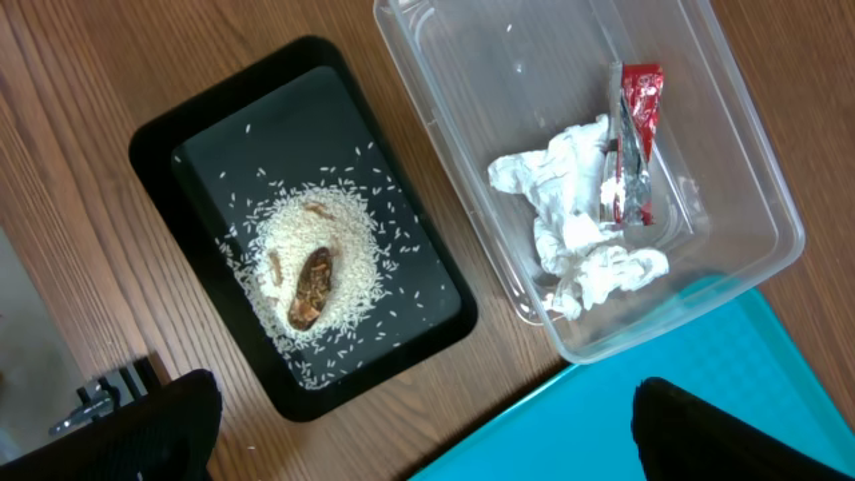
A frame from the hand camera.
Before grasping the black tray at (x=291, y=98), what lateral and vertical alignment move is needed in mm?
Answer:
left by 117 millimeters and up by 20 millimeters
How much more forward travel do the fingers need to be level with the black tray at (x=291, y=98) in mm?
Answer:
313 millimeters
